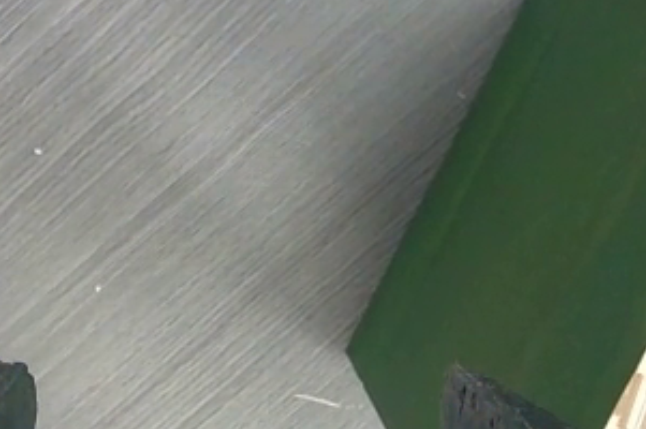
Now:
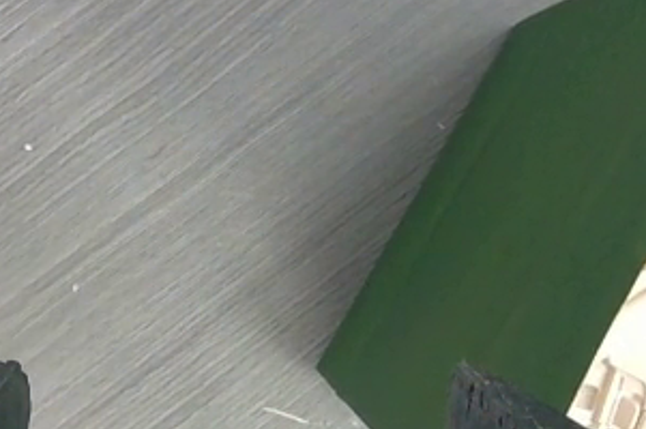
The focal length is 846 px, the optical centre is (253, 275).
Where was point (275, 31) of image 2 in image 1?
[281, 8]
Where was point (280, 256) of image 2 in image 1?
[301, 242]
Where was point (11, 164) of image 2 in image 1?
[23, 169]
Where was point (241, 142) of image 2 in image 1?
[254, 129]
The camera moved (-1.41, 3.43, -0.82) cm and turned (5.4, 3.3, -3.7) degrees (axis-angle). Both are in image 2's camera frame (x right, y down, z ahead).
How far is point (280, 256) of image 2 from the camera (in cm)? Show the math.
Match in image 1: (301, 242)
Lens distortion: small
Corrected for the turn = (301, 242) rotated by (-5.4, -3.3, 3.7) degrees = (252, 323)
Disparity in y = 323 - 256 = 67 px
Pixels from centre = 323 - 275 = 48 px
Depth = (focal length * move down - pixels from centre * move ahead) / disparity = (846 * 3.43 - 48 * (-0.82)) / 67 = (2901.78 - (-39.36)) / 67 = 2941.14 / 67 = 43.9 cm
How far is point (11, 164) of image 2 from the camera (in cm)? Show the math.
Match in image 1: (23, 169)
Lens distortion: small
Corrected for the turn = (23, 169) rotated by (-5.4, -3.3, 3.7) degrees = (-23, 232)
Disparity in y = 232 - 164 = 68 px
Pixels from centre = 232 - 275 = -43 px
Depth = (focal length * move down - pixels from centre * move ahead) / disparity = (846 * 3.43 - (-43) * (-0.82)) / 68 = (2901.78 - 35.26) / 68 = 2866.52 / 68 = 42.2 cm
